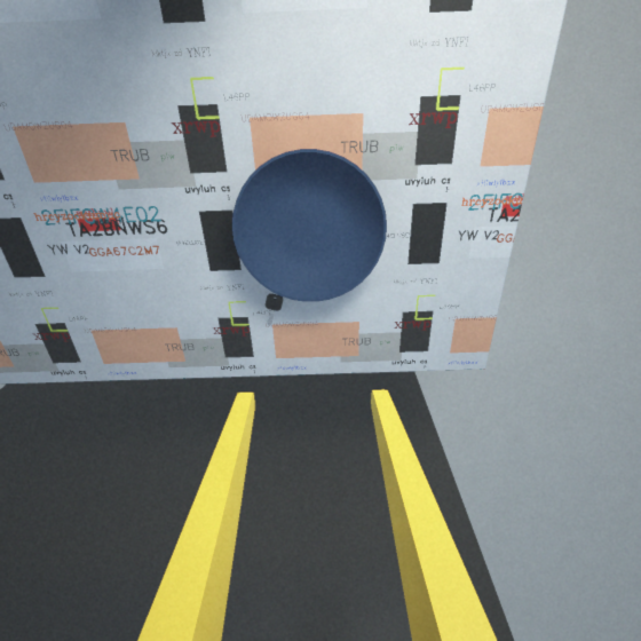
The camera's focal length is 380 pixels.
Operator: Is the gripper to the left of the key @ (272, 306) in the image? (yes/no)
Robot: No.
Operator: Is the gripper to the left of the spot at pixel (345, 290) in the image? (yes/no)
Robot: Yes.
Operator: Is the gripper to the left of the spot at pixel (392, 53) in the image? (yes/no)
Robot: Yes.
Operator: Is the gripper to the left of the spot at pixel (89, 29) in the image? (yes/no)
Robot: No.
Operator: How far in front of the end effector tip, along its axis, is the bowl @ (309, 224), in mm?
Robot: 305 millimetres.
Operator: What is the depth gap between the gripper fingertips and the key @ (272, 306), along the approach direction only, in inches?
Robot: 12.0 inches.
